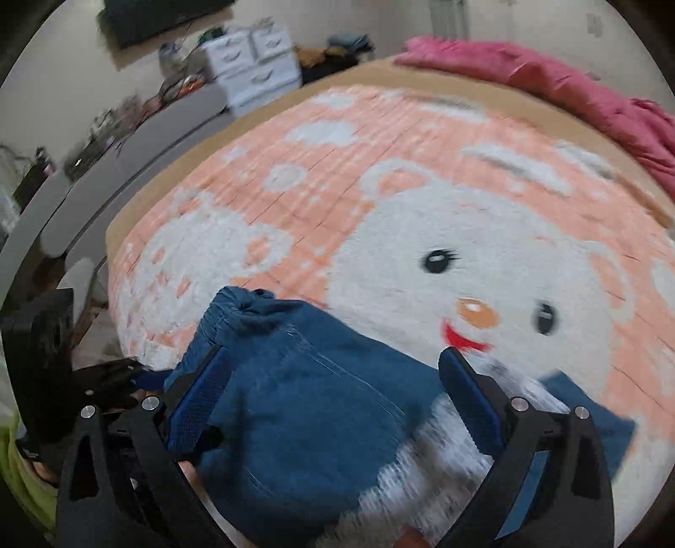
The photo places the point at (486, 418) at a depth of 0.065 metres.
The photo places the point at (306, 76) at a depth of 1.263 metres.
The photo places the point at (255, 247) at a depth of 0.271 metres.
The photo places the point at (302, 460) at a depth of 0.129 metres.
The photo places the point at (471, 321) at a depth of 0.184 metres.
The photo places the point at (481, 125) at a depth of 0.351 metres.
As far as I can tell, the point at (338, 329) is 0.175 metres from the camera.
